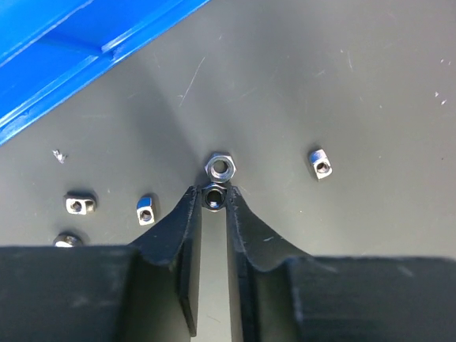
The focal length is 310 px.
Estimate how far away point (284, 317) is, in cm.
3.9
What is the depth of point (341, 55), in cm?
13.8
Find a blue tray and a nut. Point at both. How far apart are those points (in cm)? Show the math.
Blue tray: pixel (42, 28), depth: about 5.6 cm
Nut: pixel (220, 167), depth: about 14.9 cm
Difference in the image plane: about 4.6 cm
Depth difference = 14.9 - 5.6 = 9.3 cm
Distance = sqrt(difference in the image plane^2 + depth difference^2) = sqrt(4.6^2 + 9.3^2) = 10.4 cm
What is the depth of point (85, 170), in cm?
14.9
